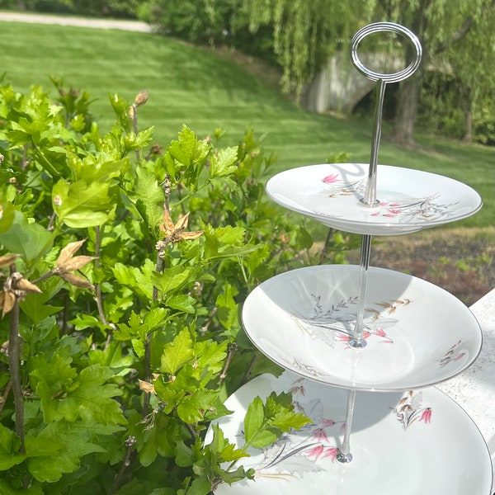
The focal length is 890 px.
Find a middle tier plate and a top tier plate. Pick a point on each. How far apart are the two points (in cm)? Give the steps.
Middle tier plate: at (390, 329), depth ~ 71.8 cm
Top tier plate: at (392, 195), depth ~ 69.9 cm
Offset across the image ~ 10.8 cm
Depth offset = 71.8 - 69.9 = 1.9 cm
Distance = sqrt(offset across the image**2 + depth offset**2) = sqrt(10.8**2 + 1.9**2) = 11.0 cm
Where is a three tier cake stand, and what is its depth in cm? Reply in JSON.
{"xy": [364, 339], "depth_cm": 70.5}
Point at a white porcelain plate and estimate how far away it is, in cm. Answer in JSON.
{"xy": [378, 443], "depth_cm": 73.8}
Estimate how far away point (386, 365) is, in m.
0.66
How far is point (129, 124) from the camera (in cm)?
74.2
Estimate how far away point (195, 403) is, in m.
0.56
